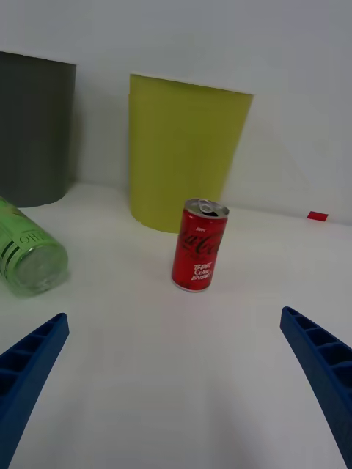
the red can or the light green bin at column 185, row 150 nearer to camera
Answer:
The red can.
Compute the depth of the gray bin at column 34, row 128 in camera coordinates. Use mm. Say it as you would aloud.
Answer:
Four hundred thirty-one millimetres.
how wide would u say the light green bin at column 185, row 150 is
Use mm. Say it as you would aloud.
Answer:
One hundred sixty-nine millimetres.
